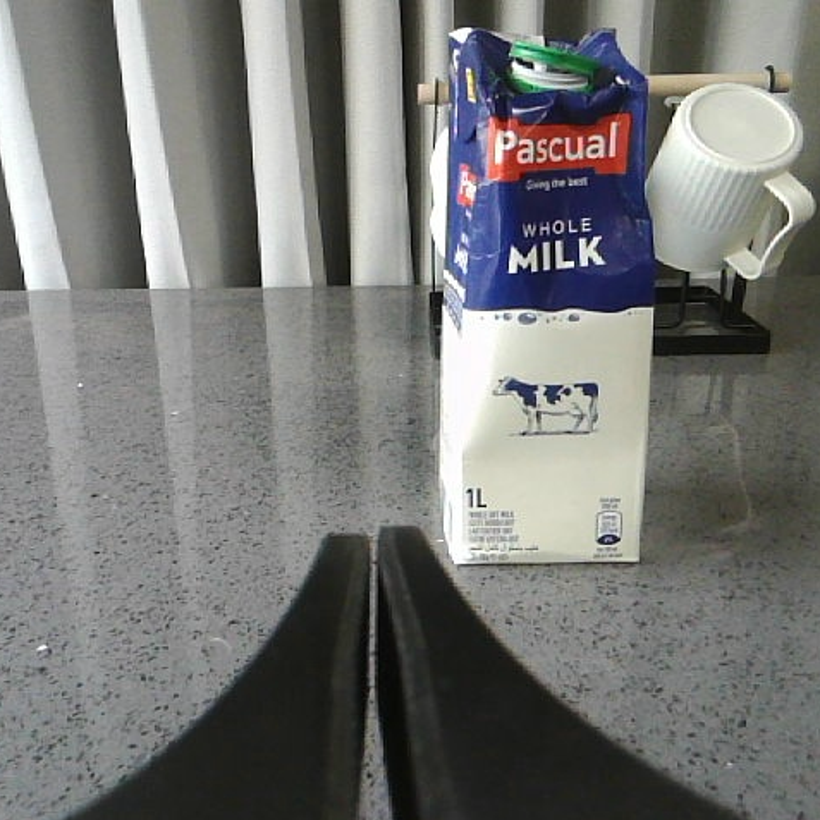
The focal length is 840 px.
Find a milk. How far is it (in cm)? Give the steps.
Position in the image: (547, 310)
Endpoints: (540, 47), (551, 561)
Apparent size = √((551 - 540)² + (561 - 47)²) = 514 px
Physical size ≈ 19.0 cm
Distance from the camera = focal length × physical size / apparent size = 840 × 19.0 / 514 = 31.1 cm
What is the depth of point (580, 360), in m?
0.30
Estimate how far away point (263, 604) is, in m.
0.32
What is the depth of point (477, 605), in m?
0.32
